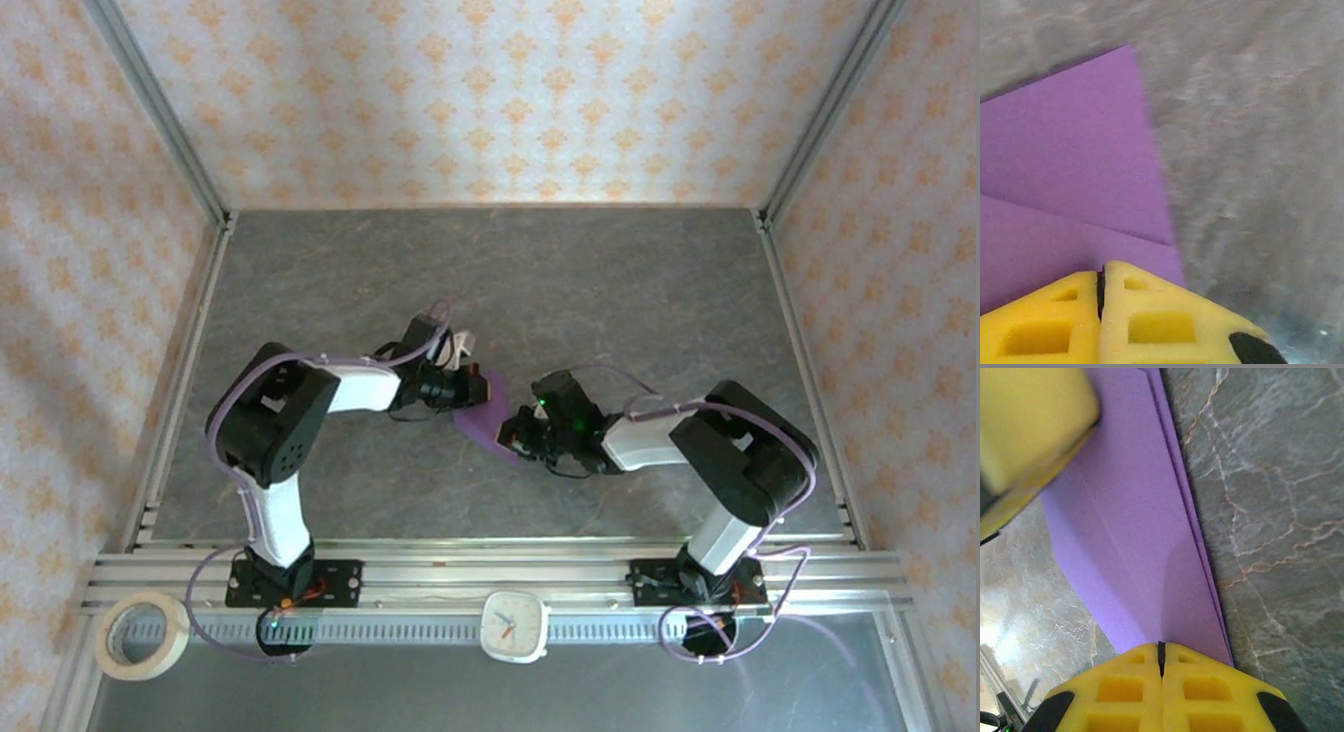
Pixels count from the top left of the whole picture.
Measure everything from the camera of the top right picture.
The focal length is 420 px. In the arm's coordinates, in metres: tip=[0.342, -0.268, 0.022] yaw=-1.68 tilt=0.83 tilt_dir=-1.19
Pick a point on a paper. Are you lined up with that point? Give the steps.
Paper: pixel (1034, 163)
Where the gripper would land if it went straight down: (1089, 278)
Offset right in the image ≈ -0.014 m
Offset up in the image ≈ 0.030 m
Image right, in the arm's axes = (cos(yaw), sin(yaw)) = (cos(-1.68), sin(-1.68)) = (-0.109, -0.994)
Image up, in the arm's axes = (-sin(yaw), cos(yaw)) = (0.994, -0.109)
Move = offset right × image right + offset up × image up = -0.014 × (-0.109, -0.994) + 0.030 × (0.994, -0.109) = (0.031, 0.011) m
Target = tip + move = (0.342, -0.268) + (0.031, 0.011) = (0.373, -0.257) m
Length of the move = √(0.031² + 0.011²) = 0.033 m
Lined up (within 0.02 m)? 0.033 ≥ 0.02, so no
